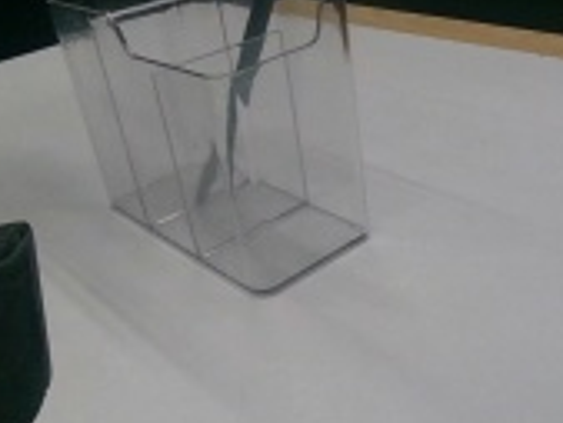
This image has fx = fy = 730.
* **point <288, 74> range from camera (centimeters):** 24.3
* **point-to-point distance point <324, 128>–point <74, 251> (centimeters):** 13.2
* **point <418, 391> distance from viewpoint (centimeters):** 21.6
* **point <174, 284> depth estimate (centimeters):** 29.0
